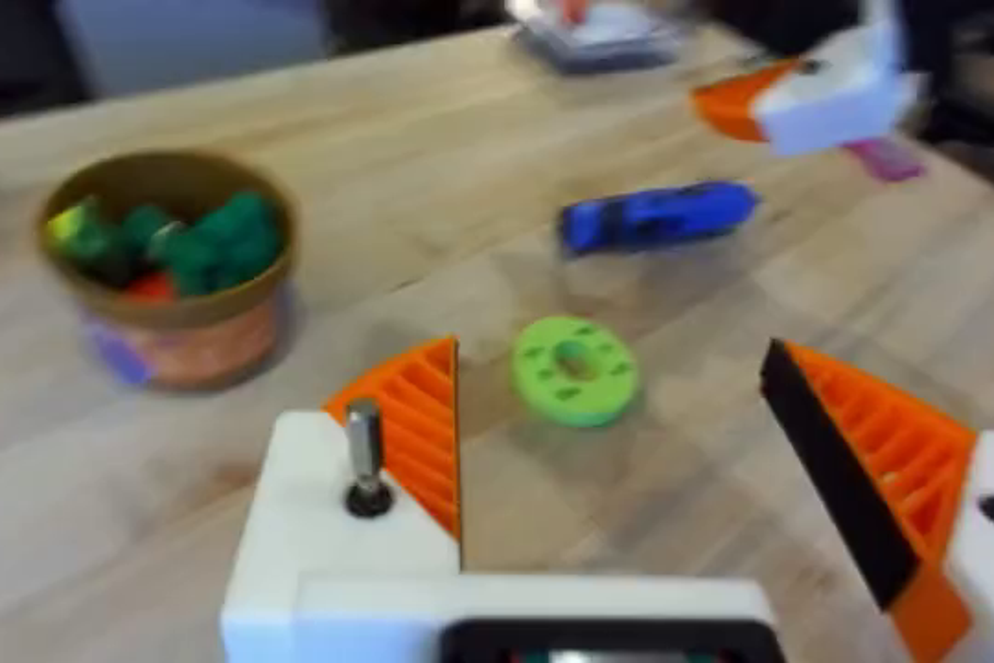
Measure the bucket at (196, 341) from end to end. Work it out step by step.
Real span ≈ 14.8 cm
Endpoints: (166, 151), (166, 387)
Apparent span = 387 - 151 = 236 px
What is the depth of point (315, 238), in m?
0.536
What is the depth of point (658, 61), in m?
0.864
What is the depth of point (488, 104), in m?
0.726
